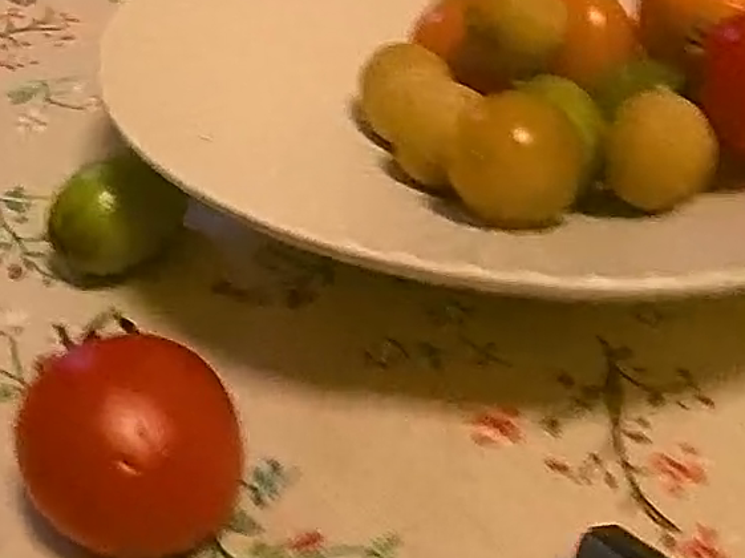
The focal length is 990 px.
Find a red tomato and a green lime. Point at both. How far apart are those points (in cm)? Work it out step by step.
Red tomato: pixel (130, 452), depth: about 15.4 cm
Green lime: pixel (116, 213), depth: about 21.9 cm
Offset across the image: about 4.6 cm
Depth offset = 21.9 - 15.4 = 6.5 cm
Total distance = sqrt(offset across the image^2 + depth offset^2) = sqrt(4.6^2 + 6.5^2) = 8.0 cm
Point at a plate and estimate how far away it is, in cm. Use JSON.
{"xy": [234, 56], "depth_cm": 25.6}
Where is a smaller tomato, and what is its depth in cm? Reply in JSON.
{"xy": [603, 39], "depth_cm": 23.4}
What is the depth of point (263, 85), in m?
0.254
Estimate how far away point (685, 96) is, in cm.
21.8
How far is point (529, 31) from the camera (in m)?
0.224
